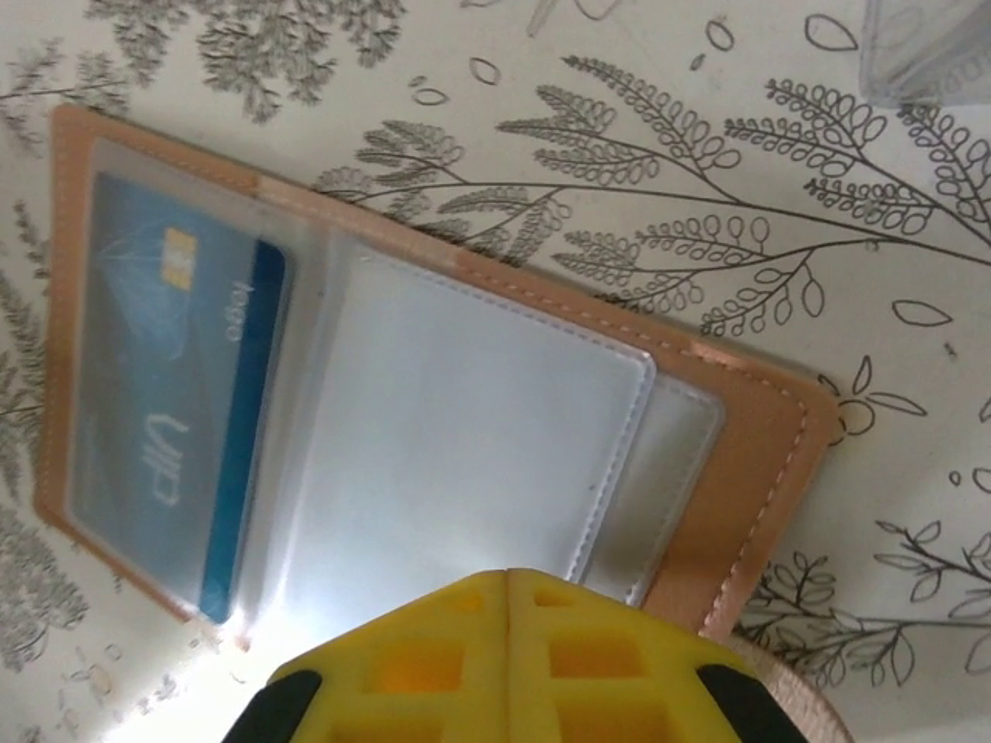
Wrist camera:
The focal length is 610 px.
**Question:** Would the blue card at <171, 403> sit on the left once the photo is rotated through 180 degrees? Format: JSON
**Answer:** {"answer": "no"}

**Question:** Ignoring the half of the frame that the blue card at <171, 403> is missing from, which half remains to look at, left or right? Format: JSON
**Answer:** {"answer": "left"}

